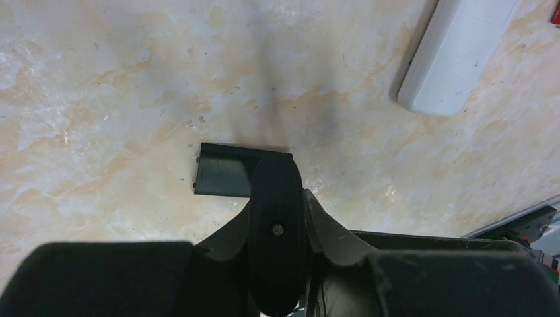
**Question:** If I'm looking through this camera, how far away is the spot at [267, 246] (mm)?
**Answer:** about 83 mm

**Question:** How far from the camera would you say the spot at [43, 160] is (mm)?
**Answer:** about 153 mm

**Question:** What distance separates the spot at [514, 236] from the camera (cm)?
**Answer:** about 38.7 cm

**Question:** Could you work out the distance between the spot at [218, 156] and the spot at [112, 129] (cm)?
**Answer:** about 6.1 cm

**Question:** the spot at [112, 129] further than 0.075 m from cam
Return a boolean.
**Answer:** true

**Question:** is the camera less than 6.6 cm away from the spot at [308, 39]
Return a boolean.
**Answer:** false

